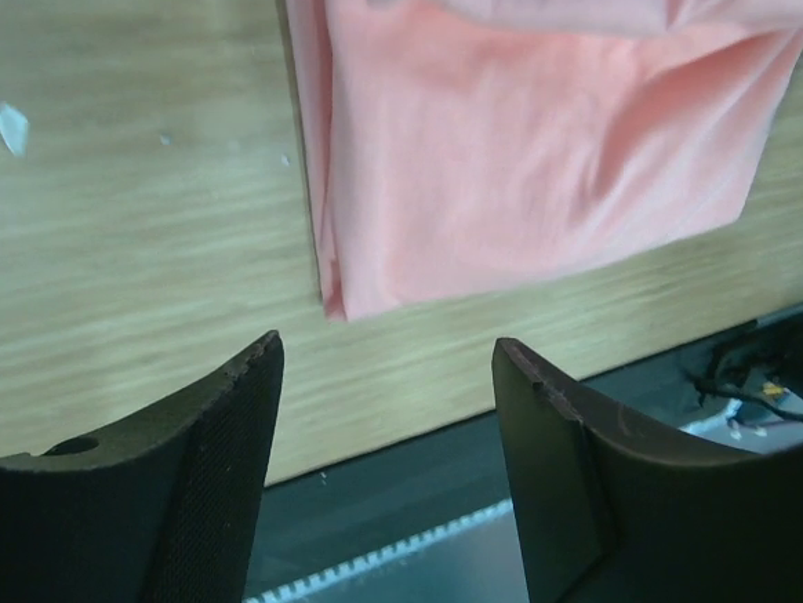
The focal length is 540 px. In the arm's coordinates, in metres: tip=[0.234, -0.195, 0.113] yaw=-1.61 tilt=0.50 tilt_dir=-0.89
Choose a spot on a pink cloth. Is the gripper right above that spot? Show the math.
Pink cloth: pixel (527, 112)
Spot straight below the gripper: (300, 204)
Offset right in the image ~ 0.088 m
Offset up in the image ~ 0.037 m
Image right, in the arm's axes = (cos(yaw), sin(yaw)) = (cos(-1.61), sin(-1.61)) = (-0.039, -0.999)
Image up, in the arm's axes = (-sin(yaw), cos(yaw)) = (0.999, -0.039)
Move = offset right * image right + offset up * image up = 0.088 * (-0.039, -0.999) + 0.037 * (0.999, -0.039) = (0.034, -0.089) m
Target = tip + move = (0.234, -0.195) + (0.034, -0.089) = (0.268, -0.284) m
Distance to move = sqrt(0.034**2 + (-0.089)**2) = 0.095 m
Lined up (within 0.02 m)? 0.095 >= 0.02, so no
